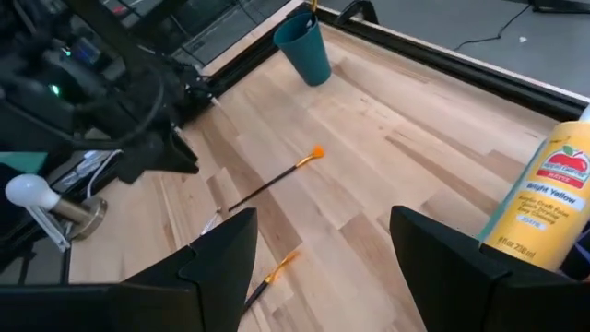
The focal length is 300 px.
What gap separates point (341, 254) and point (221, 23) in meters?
3.637

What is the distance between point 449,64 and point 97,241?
70.2cm

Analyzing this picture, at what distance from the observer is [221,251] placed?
0.071 metres

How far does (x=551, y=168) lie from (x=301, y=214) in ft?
0.905

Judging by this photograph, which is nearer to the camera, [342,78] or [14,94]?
[14,94]

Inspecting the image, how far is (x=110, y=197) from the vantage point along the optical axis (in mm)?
650

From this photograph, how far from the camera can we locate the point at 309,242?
1.266 ft

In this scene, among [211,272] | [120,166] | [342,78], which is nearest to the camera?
[211,272]

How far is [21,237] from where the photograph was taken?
70.3cm

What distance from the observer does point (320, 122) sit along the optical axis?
0.505 metres

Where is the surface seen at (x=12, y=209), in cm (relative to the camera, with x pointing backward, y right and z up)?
(-73.9, -72.1, -11.1)

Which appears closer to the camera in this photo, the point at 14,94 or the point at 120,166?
the point at 14,94

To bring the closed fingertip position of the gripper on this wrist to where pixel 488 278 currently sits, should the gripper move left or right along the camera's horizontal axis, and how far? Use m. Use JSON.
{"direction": "right", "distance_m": 0.027}

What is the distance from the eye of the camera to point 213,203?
504 millimetres

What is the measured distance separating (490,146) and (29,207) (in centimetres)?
80.4

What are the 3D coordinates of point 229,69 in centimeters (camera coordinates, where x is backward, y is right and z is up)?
(-72.0, -17.3, 23.1)

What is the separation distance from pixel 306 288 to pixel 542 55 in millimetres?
1697

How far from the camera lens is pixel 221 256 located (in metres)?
0.069

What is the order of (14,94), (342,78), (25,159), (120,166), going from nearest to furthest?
(14,94), (120,166), (342,78), (25,159)

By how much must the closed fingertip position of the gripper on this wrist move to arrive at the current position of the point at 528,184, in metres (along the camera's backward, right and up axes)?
(-0.128, 0.172, 0.003)

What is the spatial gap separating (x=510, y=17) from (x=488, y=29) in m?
0.121

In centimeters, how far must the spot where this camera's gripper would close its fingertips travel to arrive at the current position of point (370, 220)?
27.3

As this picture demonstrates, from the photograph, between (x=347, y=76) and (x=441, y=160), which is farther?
(x=347, y=76)

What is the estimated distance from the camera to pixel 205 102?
2.272 ft

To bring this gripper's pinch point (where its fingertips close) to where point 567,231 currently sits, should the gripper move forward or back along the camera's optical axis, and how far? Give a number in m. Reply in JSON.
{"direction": "forward", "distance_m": 0.108}

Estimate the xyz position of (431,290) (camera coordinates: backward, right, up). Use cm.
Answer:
(-7.9, 3.5, -3.3)

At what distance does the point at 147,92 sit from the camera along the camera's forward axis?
35.4 centimetres
